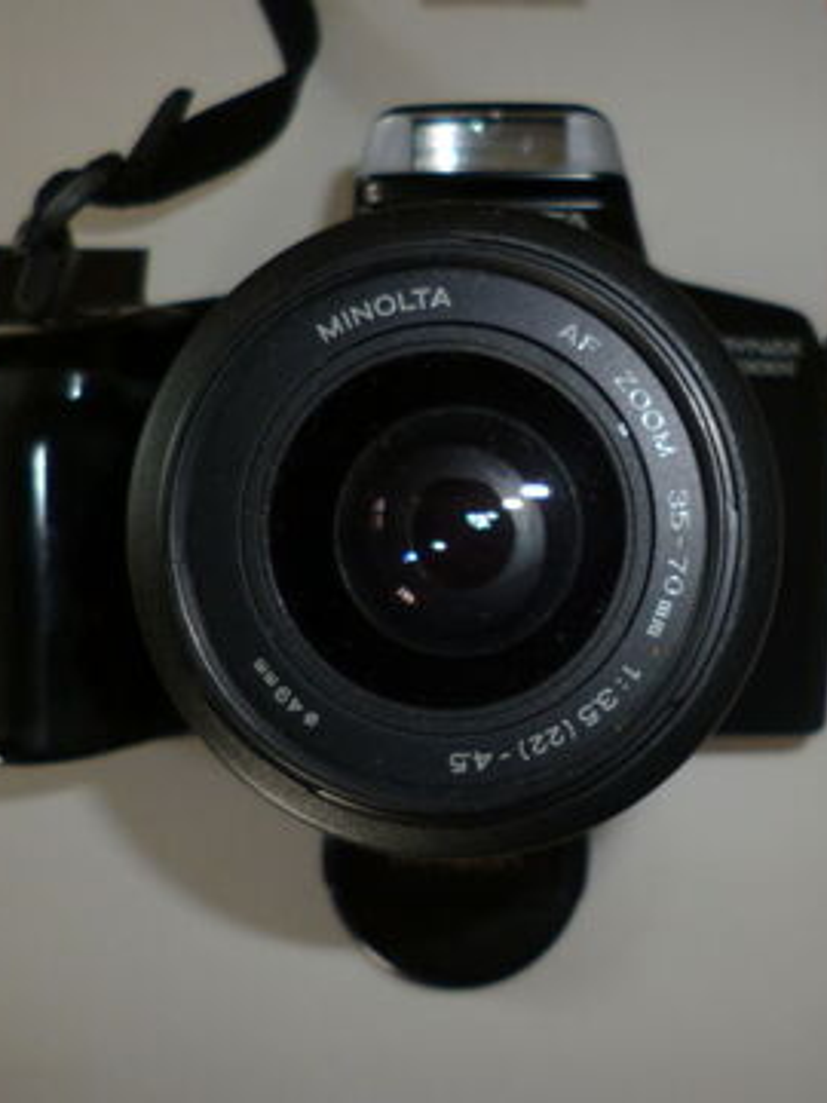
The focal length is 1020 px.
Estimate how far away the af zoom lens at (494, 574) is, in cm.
11.7
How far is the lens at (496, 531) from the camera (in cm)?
11.7
